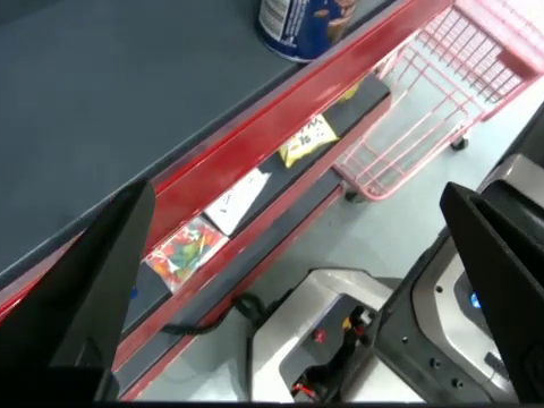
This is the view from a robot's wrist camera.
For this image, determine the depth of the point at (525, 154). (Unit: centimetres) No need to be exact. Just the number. 45
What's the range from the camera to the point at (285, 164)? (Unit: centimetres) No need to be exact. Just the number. 71
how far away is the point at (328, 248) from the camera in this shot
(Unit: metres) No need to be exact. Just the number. 1.26
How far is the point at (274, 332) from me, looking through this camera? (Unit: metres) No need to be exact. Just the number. 0.91
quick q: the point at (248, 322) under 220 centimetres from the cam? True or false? true
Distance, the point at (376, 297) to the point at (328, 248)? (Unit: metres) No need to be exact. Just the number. 0.30
